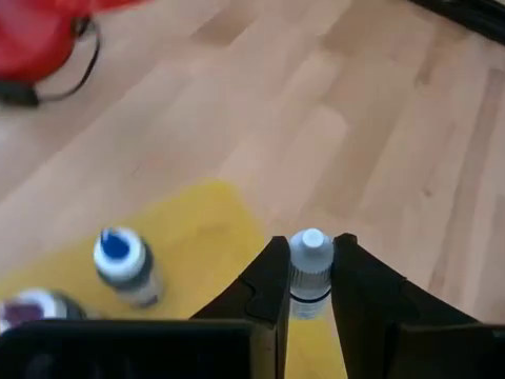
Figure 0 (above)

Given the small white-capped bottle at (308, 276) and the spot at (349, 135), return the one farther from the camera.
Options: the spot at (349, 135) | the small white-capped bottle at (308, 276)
the spot at (349, 135)

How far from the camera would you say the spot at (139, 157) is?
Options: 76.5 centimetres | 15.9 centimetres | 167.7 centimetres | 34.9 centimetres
34.9 centimetres

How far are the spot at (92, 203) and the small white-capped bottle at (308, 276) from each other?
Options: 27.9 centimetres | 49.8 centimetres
27.9 centimetres

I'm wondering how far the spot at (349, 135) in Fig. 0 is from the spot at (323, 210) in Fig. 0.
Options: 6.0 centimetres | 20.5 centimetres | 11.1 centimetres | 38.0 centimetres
11.1 centimetres

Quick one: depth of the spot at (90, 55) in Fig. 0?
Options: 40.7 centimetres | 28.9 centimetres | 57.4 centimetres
40.7 centimetres

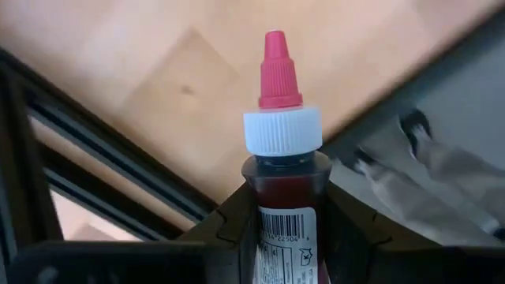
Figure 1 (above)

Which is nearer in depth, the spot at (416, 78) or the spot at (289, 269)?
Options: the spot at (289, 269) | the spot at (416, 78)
the spot at (289, 269)

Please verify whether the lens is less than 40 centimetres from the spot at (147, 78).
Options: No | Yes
Yes

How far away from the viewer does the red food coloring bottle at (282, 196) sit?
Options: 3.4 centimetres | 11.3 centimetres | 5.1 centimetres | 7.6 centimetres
7.6 centimetres

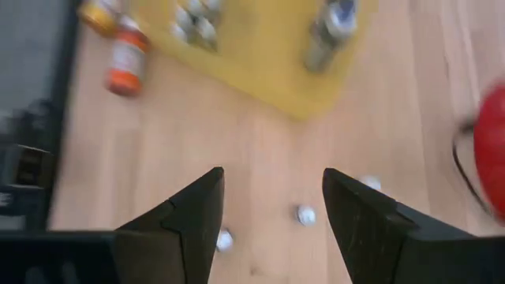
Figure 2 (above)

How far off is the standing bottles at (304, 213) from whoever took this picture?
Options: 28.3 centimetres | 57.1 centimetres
28.3 centimetres

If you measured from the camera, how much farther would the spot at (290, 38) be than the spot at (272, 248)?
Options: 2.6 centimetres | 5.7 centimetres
5.7 centimetres

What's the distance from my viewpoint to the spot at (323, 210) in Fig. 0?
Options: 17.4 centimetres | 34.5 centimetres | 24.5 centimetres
34.5 centimetres

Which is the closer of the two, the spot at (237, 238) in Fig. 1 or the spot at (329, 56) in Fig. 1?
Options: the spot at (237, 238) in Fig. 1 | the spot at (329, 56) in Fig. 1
the spot at (237, 238) in Fig. 1

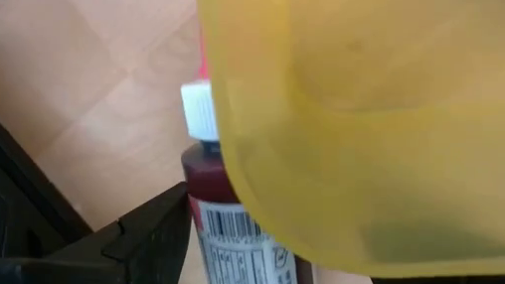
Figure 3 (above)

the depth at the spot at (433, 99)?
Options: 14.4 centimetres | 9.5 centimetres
9.5 centimetres

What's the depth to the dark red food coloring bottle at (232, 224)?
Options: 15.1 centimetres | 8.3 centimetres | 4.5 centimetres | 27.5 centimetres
8.3 centimetres

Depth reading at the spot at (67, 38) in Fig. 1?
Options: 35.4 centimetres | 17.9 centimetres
17.9 centimetres

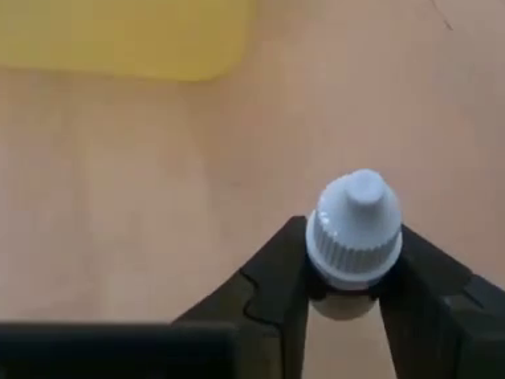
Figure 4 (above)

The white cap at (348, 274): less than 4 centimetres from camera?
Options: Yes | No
No

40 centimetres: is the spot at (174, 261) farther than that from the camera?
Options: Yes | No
No

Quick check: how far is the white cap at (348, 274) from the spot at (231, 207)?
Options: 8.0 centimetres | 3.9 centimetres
8.0 centimetres

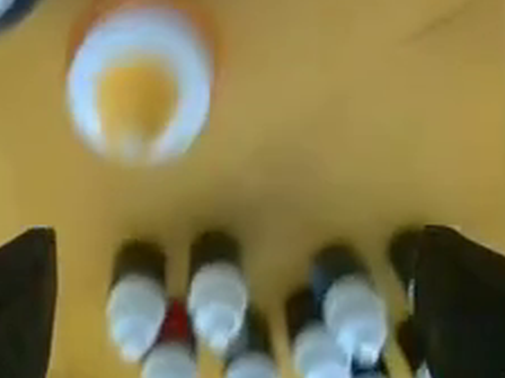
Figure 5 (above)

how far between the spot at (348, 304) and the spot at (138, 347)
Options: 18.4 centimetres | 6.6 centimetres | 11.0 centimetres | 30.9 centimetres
6.6 centimetres

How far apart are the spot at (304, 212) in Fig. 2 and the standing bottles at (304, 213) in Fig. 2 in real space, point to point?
0.1 centimetres

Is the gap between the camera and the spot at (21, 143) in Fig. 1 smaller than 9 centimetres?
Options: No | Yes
No

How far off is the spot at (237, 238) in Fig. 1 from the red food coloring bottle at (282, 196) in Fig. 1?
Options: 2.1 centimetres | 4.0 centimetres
2.1 centimetres

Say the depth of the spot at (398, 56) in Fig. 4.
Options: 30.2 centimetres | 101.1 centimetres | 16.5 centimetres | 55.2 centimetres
16.5 centimetres

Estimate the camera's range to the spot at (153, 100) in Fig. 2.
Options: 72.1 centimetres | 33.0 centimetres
33.0 centimetres

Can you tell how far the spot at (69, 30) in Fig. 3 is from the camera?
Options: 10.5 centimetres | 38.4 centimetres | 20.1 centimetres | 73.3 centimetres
10.5 centimetres

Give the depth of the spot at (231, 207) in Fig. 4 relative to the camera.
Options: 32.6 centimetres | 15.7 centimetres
15.7 centimetres

